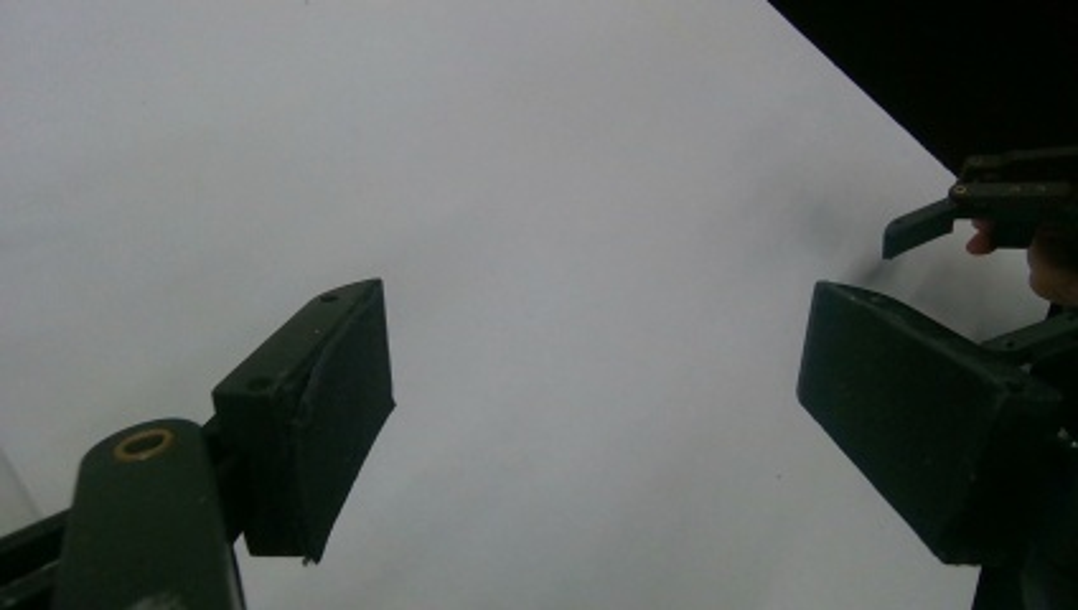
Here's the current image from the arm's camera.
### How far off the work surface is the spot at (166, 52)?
Its height is 0.0 cm.

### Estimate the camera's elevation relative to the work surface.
The camera is at 21.2 cm.

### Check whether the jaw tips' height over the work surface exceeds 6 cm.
yes

